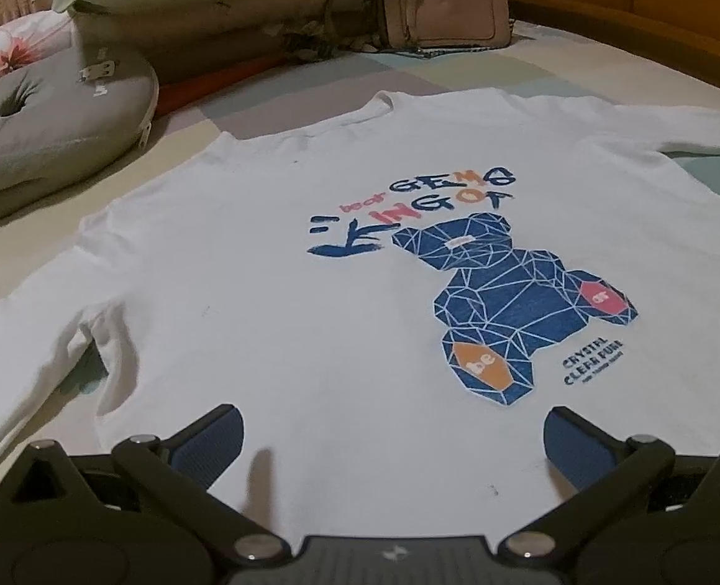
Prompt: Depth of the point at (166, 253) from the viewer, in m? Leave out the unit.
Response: 0.270

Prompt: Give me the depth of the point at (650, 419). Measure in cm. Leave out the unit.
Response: 15.3

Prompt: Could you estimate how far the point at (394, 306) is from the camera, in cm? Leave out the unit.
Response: 21.5

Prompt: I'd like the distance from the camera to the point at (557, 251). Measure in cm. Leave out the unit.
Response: 23.5

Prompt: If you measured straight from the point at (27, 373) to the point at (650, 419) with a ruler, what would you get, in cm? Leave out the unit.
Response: 28.7

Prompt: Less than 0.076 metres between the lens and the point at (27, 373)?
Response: no

